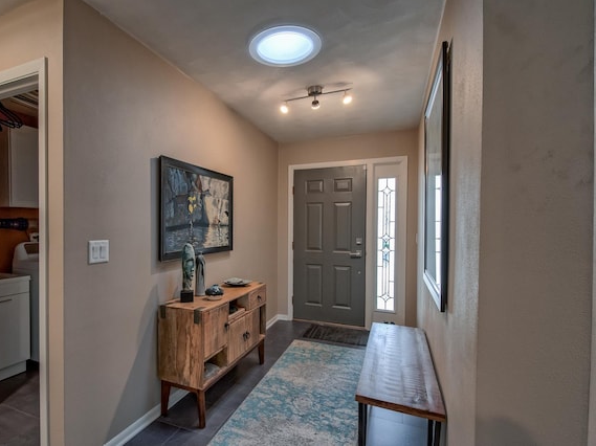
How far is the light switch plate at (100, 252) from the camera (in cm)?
159.9
